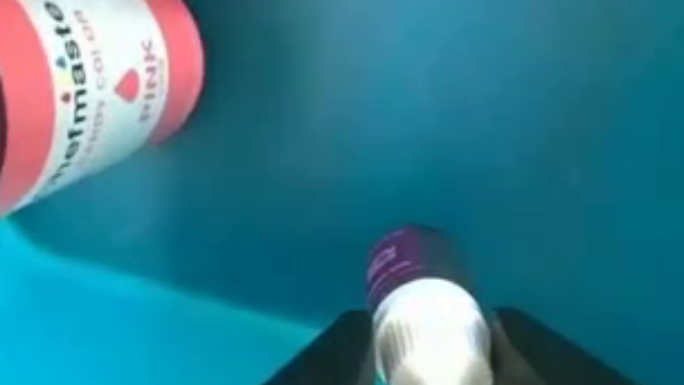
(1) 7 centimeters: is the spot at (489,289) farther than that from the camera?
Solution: Yes.
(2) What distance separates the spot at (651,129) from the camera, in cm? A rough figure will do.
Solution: About 13 centimeters.
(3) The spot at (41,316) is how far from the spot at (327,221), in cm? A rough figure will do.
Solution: About 6 centimeters.
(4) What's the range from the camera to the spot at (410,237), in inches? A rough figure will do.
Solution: About 5 inches.
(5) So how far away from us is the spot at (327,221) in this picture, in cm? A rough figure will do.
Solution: About 14 centimeters.
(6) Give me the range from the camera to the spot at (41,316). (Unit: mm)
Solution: About 143 millimeters.
